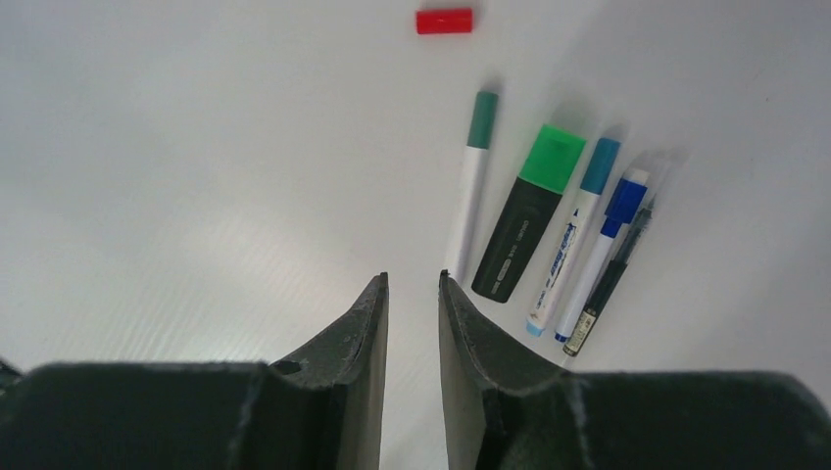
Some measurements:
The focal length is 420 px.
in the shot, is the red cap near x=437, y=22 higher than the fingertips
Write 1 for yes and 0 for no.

1.

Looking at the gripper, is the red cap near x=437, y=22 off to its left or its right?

Right.

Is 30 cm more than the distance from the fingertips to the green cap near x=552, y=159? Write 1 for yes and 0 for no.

1

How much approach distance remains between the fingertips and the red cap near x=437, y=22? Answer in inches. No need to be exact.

6 in.

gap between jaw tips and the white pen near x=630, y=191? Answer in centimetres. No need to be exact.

15 cm.

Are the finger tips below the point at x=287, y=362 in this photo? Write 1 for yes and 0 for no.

0.

